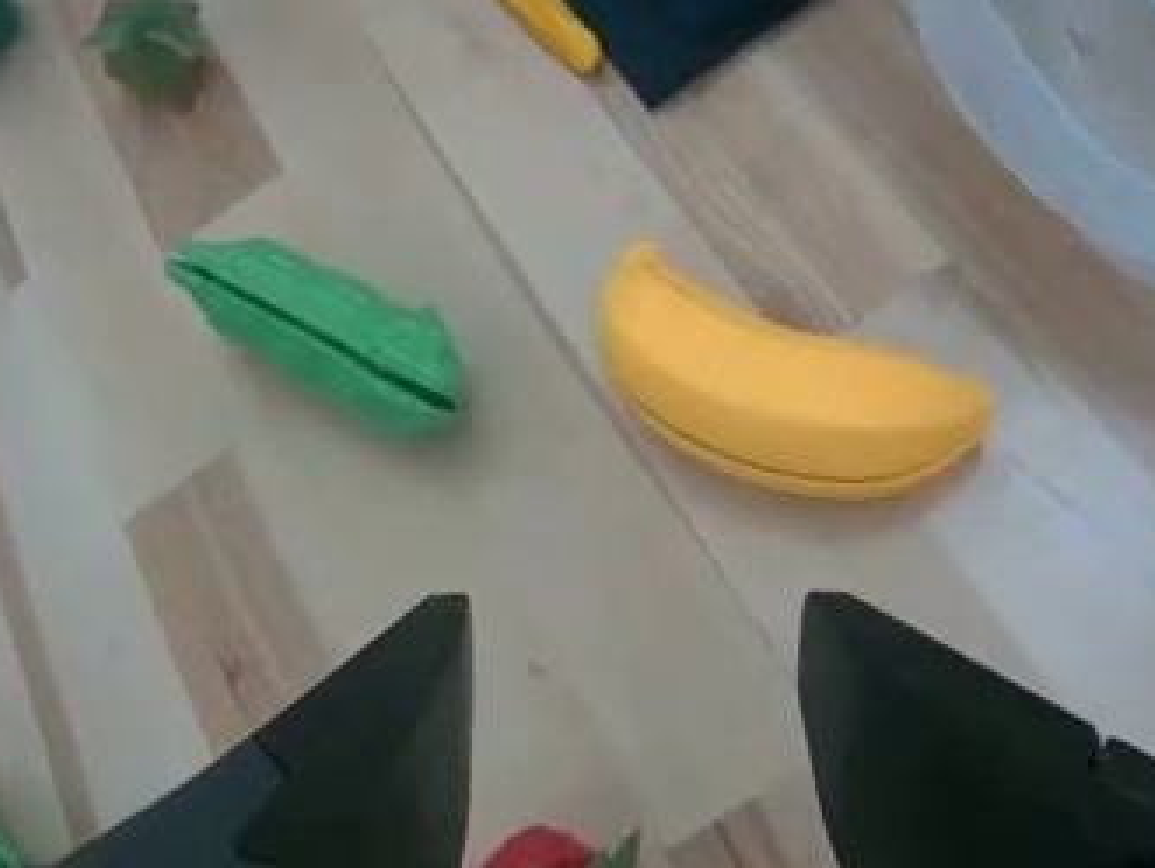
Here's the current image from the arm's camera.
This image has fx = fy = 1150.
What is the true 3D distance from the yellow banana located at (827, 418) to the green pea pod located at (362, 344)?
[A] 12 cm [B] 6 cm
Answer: A
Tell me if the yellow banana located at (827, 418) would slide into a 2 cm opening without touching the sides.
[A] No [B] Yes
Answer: A
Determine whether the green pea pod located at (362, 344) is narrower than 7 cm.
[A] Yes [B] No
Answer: A
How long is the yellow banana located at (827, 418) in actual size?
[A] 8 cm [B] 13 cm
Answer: A
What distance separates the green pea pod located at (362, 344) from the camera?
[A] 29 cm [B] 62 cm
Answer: A
